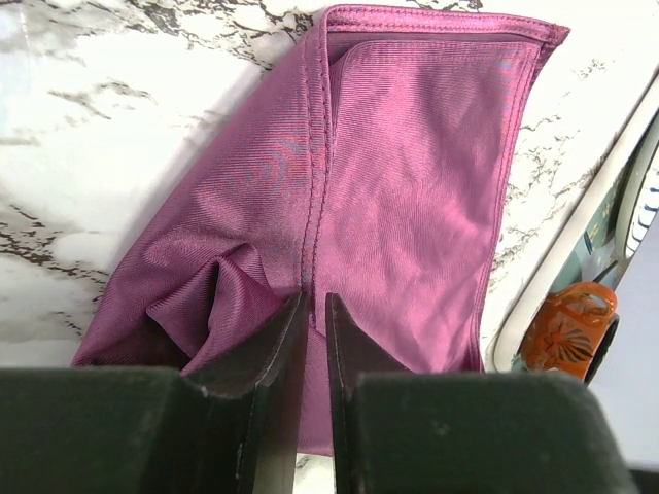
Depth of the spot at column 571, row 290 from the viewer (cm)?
The distance between the lens and the spot at column 571, row 290 is 32.1 centimetres.
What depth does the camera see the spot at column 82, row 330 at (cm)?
Relative to the camera, the spot at column 82, row 330 sits at a depth of 10.2 centimetres.
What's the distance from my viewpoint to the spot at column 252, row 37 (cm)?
The range from the camera to the spot at column 252, row 37 is 10.7 centimetres.
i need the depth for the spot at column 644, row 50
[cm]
The estimated depth of the spot at column 644, row 50 from the camera is 35.0 centimetres.
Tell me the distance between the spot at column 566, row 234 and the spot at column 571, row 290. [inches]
distance from the spot at column 566, row 234 to the spot at column 571, row 290 is roughly 2.2 inches
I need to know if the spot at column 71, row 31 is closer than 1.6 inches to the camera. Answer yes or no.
no
